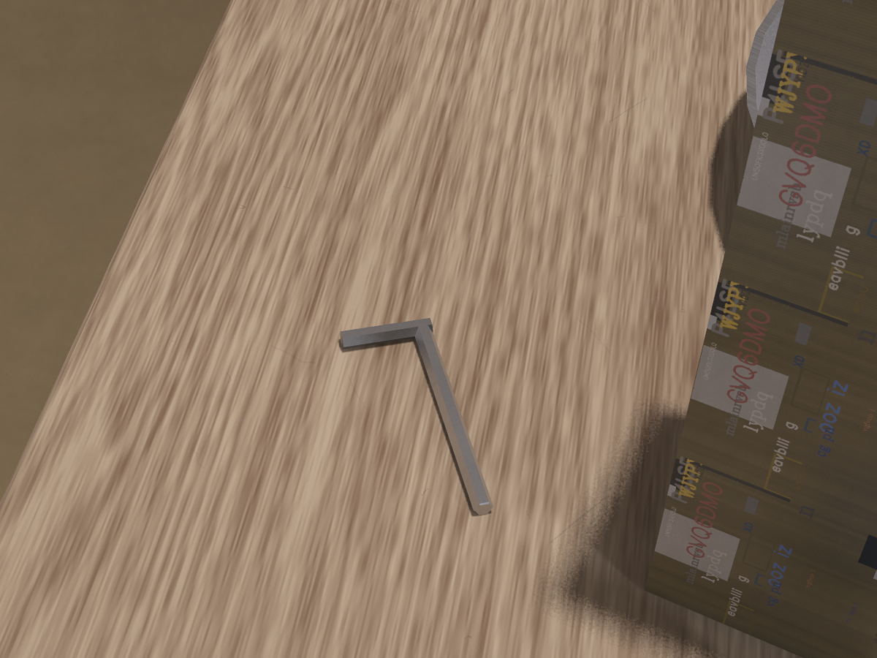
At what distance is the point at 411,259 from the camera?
0.503 m

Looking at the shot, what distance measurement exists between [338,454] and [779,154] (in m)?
0.183

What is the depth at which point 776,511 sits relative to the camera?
37.1cm

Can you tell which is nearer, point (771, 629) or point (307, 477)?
point (771, 629)

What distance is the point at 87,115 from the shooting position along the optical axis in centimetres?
163.4

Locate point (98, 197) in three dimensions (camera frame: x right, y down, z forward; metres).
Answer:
(-0.338, -0.131, 1.545)

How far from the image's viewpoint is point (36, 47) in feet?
5.624

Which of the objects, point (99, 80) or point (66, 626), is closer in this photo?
point (66, 626)

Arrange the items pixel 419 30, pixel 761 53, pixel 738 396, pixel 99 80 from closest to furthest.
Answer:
pixel 738 396 < pixel 761 53 < pixel 419 30 < pixel 99 80

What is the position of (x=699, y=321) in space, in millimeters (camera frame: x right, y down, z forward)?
(82, -2, 489)

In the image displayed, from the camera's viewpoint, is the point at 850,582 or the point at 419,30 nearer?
the point at 850,582

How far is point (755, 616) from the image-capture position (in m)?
0.401

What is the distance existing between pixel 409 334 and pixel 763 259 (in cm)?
17.0

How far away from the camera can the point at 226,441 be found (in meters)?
0.446

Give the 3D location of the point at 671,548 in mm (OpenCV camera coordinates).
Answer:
(60, 56, 399)

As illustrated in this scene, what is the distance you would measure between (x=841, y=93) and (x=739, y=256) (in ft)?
0.157

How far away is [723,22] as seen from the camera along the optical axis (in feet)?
1.984

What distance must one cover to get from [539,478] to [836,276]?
14.4 cm

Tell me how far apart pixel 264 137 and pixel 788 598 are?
252 millimetres

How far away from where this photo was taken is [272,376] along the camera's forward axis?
46.4 cm

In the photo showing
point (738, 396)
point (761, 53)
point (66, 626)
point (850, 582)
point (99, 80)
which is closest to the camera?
point (738, 396)

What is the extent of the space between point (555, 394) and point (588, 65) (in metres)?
0.167

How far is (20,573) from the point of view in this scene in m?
0.411
